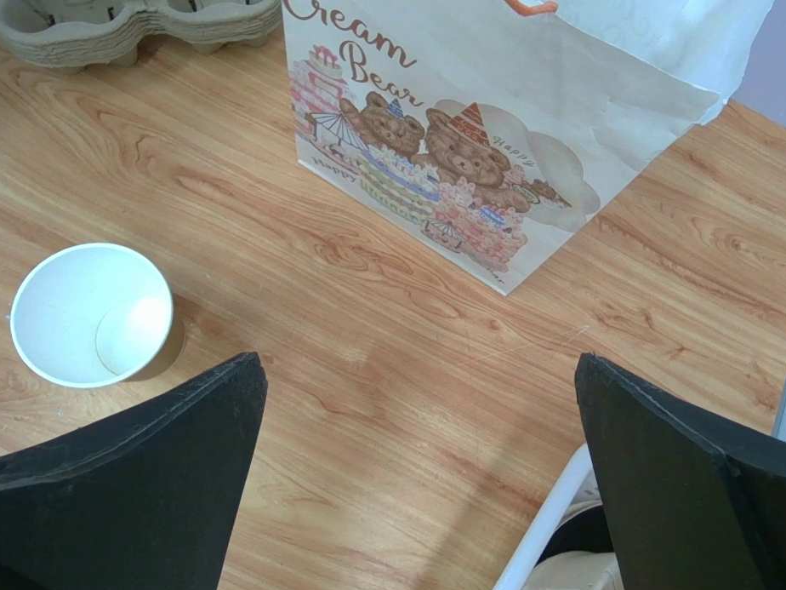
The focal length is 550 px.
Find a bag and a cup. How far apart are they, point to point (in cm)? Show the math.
Bag: pixel (485, 113), depth ~ 27.9 cm
Cup: pixel (92, 309), depth ~ 36.6 cm
Difference in the image plane ~ 27.3 cm
Depth difference = 36.6 - 27.9 = 8.7 cm
Total distance = sqrt(difference in the image plane**2 + depth difference**2) = sqrt(27.3**2 + 8.7**2) = 28.7 cm
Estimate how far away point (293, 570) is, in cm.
39.1
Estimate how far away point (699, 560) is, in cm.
8.4
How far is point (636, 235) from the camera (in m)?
0.501
